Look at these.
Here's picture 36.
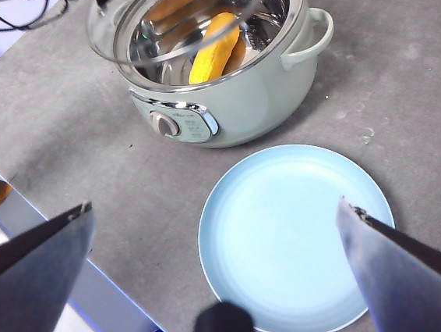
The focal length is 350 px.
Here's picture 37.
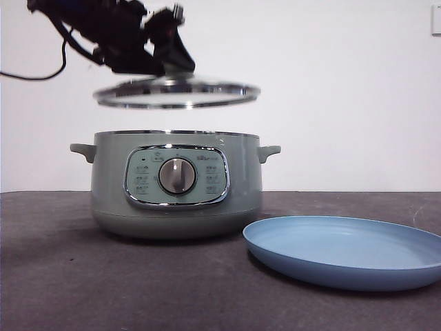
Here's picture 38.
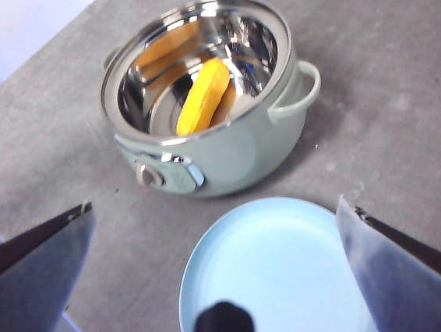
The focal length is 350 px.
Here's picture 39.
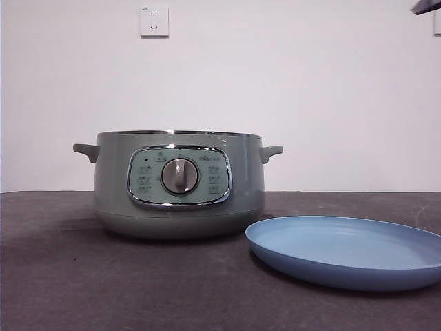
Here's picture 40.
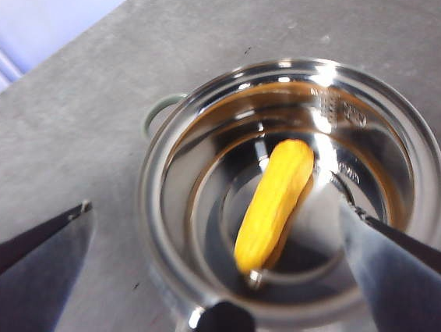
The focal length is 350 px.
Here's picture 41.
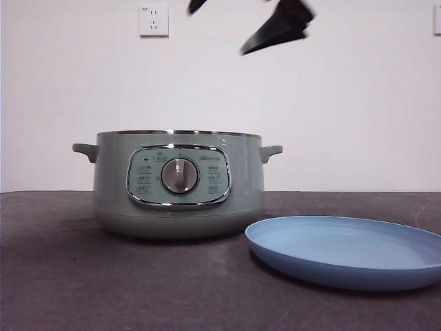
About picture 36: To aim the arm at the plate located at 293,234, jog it 8.1 cm right and 15.6 cm down.
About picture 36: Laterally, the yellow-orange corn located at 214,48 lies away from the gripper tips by 0.5 cm left.
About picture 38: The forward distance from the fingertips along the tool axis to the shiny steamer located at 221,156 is 22.1 cm.
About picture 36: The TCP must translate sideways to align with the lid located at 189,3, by 4.0 cm left.
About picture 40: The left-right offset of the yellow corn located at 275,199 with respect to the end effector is 5.1 cm right.
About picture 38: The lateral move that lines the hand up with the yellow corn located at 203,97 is 2.0 cm left.
